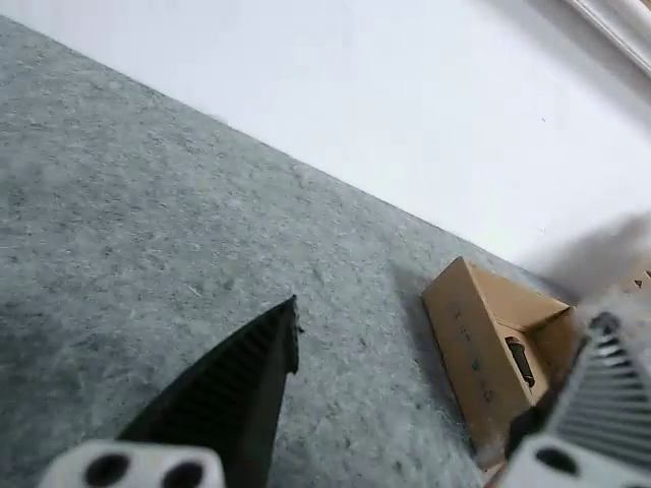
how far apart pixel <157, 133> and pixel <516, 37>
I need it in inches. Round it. 12 inches
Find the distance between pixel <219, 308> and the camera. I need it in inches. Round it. 10 inches
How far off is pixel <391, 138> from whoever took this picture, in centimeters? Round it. 44 centimeters
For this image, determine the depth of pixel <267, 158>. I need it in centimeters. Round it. 41 centimeters
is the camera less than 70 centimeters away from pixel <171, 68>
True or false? true
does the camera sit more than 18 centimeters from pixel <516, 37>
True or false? true
